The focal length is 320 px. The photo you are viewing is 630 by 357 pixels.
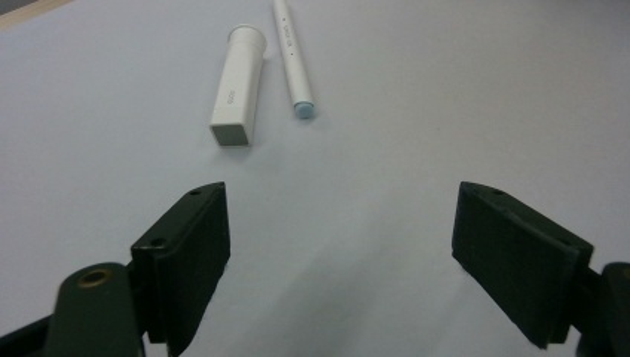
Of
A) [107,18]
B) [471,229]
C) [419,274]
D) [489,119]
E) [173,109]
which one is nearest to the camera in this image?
[471,229]

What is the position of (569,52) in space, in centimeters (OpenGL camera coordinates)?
(17.8, 8.8, -22.3)

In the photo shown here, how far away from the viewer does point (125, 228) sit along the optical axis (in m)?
0.158

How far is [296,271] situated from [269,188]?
1.86 inches

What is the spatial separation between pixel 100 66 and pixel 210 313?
0.216 meters

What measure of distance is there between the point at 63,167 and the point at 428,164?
20.6 cm

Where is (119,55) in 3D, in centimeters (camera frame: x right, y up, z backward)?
(-15.3, 9.6, -25.0)

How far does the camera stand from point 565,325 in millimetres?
66

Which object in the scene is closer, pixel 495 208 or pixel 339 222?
pixel 495 208

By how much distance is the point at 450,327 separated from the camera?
125mm

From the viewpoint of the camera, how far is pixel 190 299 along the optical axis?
2.83 inches

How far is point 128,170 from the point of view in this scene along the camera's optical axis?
0.181m

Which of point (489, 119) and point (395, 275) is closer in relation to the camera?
point (395, 275)

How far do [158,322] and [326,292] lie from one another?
0.080 m

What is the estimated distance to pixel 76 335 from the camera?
48mm

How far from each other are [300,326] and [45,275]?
0.120 meters

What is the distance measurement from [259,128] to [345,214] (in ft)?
0.255

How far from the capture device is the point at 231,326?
0.129m

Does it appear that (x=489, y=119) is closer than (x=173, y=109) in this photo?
Yes

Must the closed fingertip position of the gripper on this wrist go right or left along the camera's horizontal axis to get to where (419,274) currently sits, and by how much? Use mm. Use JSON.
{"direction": "right", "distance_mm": 35}

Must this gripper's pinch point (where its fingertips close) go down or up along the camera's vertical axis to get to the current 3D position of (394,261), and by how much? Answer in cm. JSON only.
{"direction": "down", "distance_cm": 2.9}

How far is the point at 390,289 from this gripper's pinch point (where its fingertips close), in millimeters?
49

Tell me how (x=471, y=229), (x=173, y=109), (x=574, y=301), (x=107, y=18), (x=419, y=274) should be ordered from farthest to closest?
(x=107, y=18)
(x=173, y=109)
(x=419, y=274)
(x=471, y=229)
(x=574, y=301)

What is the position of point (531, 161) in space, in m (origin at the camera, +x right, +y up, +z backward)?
(0.114, 0.009, -0.170)

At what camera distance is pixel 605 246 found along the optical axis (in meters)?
0.140

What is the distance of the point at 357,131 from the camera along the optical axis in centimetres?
18.9

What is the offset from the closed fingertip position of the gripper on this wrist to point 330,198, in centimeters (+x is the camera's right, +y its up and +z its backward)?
(-0.2, -0.2, -4.9)
